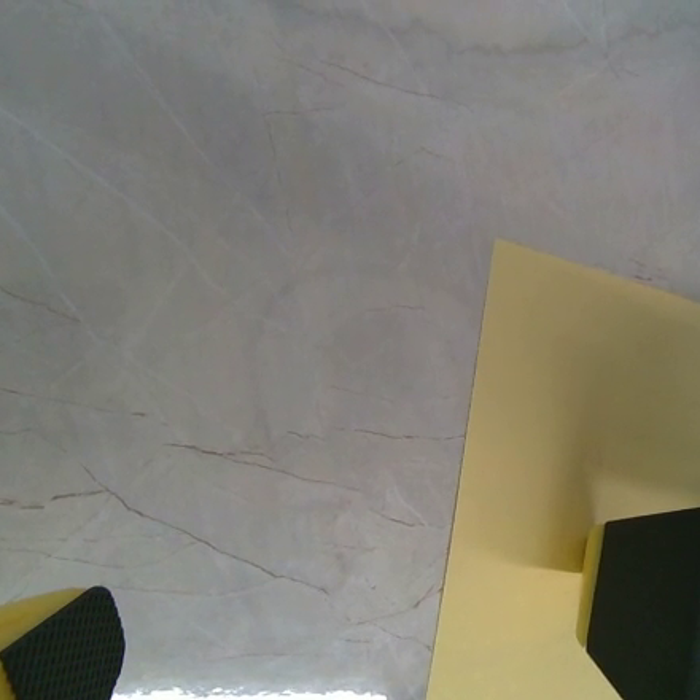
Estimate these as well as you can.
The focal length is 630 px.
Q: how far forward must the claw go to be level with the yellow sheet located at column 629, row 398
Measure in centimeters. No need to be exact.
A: About 12 cm
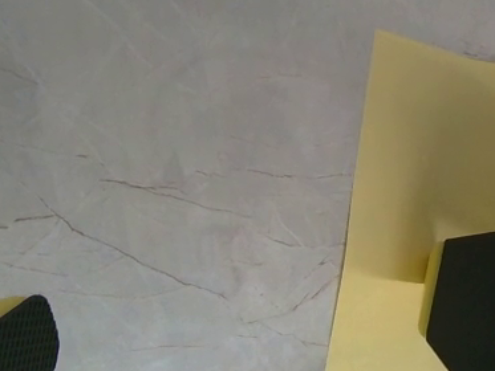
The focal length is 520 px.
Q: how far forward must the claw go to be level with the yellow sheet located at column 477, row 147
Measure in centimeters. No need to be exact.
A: About 14 cm
